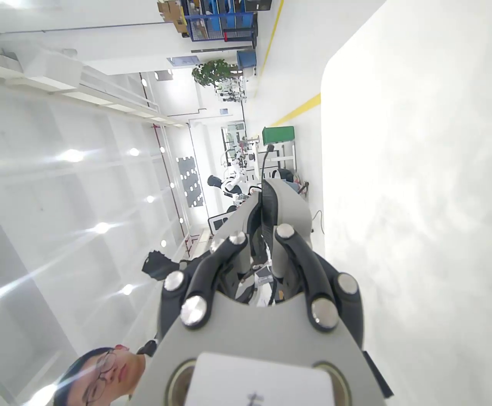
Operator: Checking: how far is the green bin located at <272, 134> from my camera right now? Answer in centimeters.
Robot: approx. 249.6 cm
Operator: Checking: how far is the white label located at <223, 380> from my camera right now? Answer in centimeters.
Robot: approx. 4.4 cm
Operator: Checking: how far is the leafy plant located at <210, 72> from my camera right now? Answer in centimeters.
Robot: approx. 465.3 cm
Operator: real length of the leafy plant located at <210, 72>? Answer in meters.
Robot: approx. 1.036 m
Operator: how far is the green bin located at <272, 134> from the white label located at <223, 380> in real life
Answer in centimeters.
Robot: approx. 260.1 cm
